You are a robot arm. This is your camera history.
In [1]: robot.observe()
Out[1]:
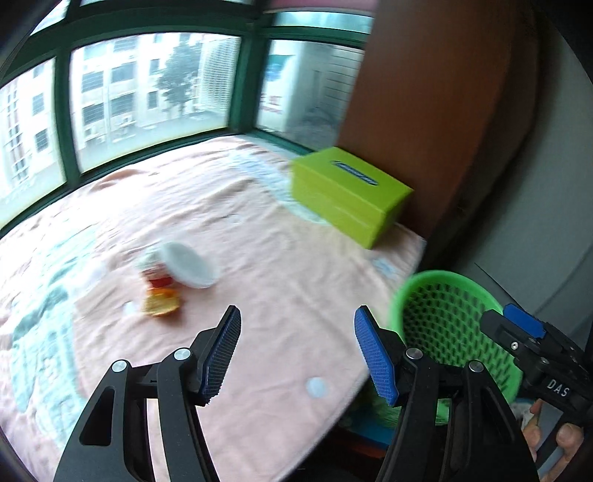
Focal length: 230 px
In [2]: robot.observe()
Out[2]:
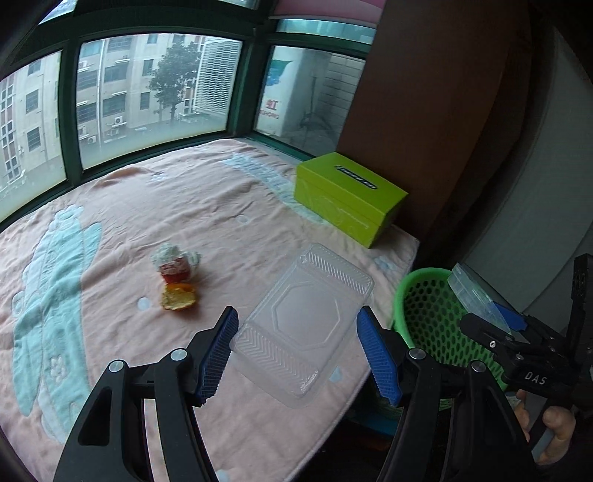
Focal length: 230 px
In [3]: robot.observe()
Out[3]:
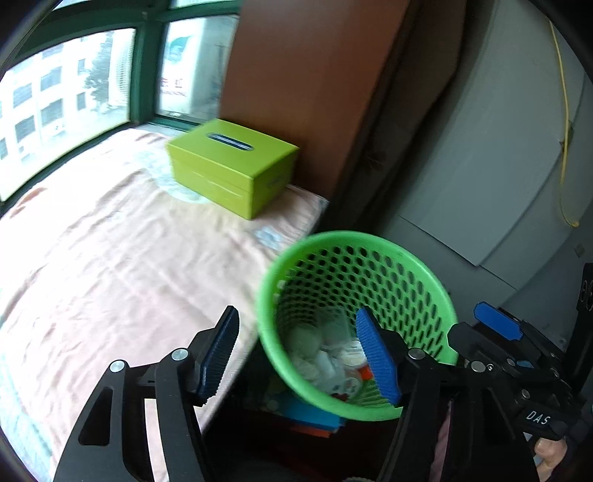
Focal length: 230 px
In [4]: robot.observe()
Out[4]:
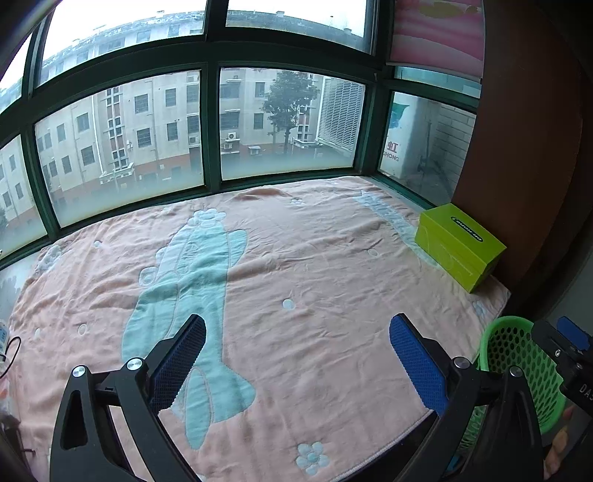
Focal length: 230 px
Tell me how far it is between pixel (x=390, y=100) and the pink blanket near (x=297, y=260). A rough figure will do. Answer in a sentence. They're about 787 millimetres apart.
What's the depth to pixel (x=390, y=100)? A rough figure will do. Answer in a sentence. I'd say 721 millimetres.
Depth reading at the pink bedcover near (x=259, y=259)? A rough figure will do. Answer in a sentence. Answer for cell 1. I'd estimate 338 millimetres.
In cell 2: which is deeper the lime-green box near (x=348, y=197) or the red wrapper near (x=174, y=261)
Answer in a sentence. The lime-green box is deeper.
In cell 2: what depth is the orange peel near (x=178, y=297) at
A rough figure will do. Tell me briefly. 251 millimetres, roughly.
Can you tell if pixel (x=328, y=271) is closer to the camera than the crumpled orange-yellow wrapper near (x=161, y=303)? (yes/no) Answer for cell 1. no
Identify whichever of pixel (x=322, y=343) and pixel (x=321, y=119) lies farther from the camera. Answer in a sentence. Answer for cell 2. It's pixel (x=321, y=119).
